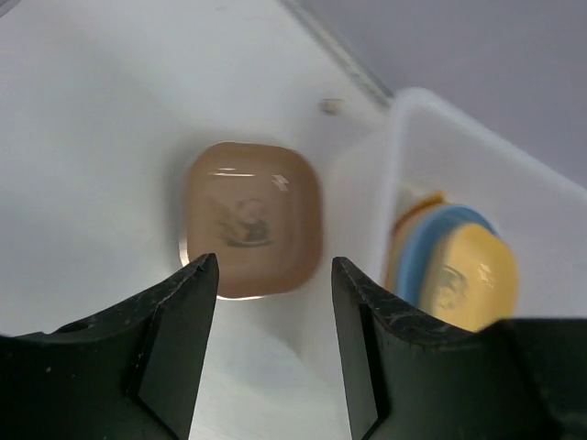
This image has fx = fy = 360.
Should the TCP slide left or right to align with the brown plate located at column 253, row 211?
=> Left
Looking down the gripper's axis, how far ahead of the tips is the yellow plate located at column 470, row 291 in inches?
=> 5.3 inches
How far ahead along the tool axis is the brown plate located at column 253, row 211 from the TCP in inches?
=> 6.2 inches
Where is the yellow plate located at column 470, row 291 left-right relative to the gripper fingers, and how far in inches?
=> Right by 9.1 inches
